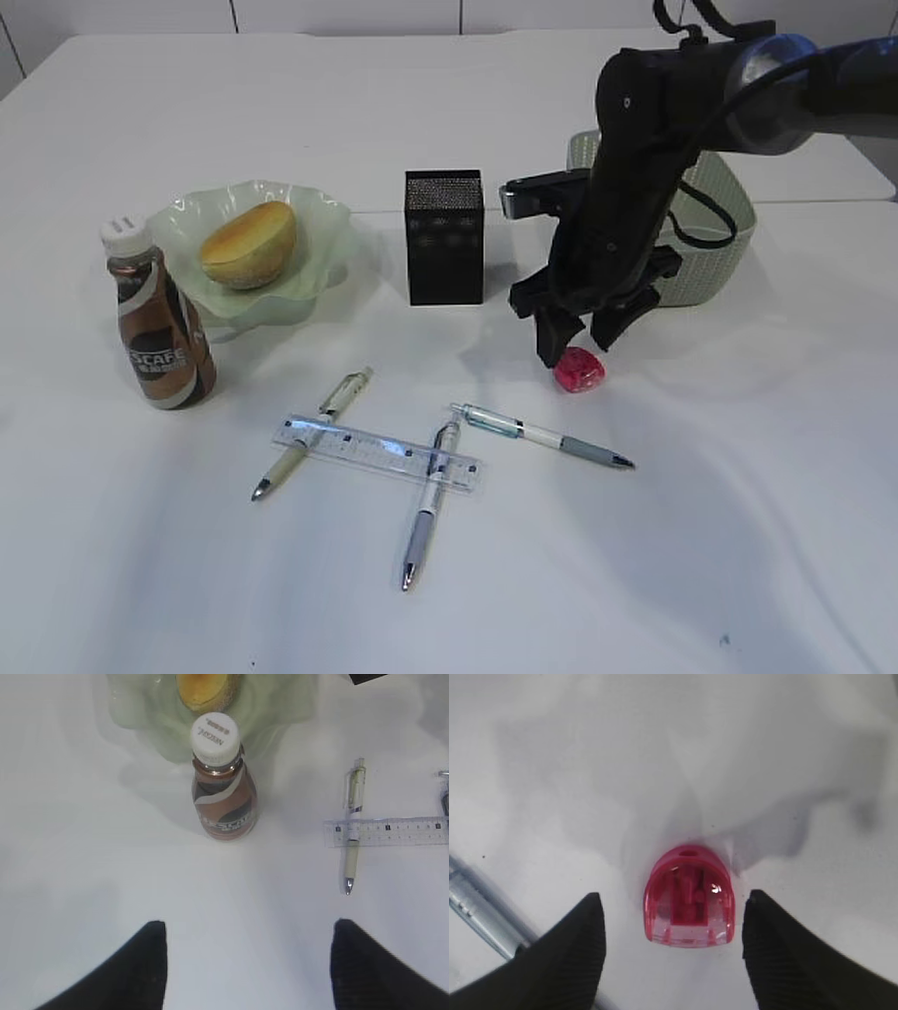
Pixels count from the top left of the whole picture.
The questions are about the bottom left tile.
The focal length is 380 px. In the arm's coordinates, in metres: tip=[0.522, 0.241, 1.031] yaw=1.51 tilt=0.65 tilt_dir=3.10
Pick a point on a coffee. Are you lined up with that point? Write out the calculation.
Coffee: at (224, 790)
Where the gripper would land if lowered vertically: (247, 953)
Gap right in the image: about -0.018 m
Gap up in the image: about 0.116 m
Image right, in the arm's axes = (cos(yaw), sin(yaw)) = (cos(1.51), sin(1.51)) = (0.061, 0.998)
Image up, in the arm's axes = (-sin(yaw), cos(yaw)) = (-0.998, 0.061)
Move = gap right * image right + gap up * image up = -0.018 * (0.061, 0.998) + 0.116 * (-0.998, 0.061) = (-0.117, -0.011) m
Goal = tip + move = (0.522, 0.241) + (-0.117, -0.011) = (0.405, 0.230) m
Distance to move = sqrt((-0.117)^2 + (-0.011)^2) = 0.118 m
Lined up (within 0.02 m)? 0.118 >= 0.02, so no
